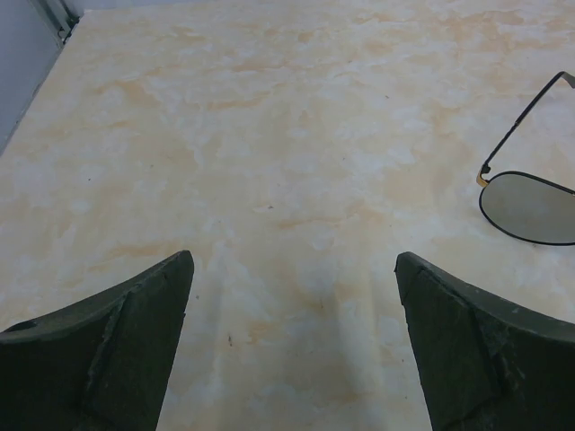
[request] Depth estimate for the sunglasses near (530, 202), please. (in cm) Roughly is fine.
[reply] 19 cm.
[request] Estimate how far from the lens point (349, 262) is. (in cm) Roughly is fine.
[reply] 22 cm.
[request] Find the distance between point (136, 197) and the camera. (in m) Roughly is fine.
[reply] 0.26 m.
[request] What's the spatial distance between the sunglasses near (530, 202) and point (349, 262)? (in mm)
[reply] 105 mm.
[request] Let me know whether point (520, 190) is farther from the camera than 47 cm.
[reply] No.
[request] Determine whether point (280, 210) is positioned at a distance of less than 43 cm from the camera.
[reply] Yes.
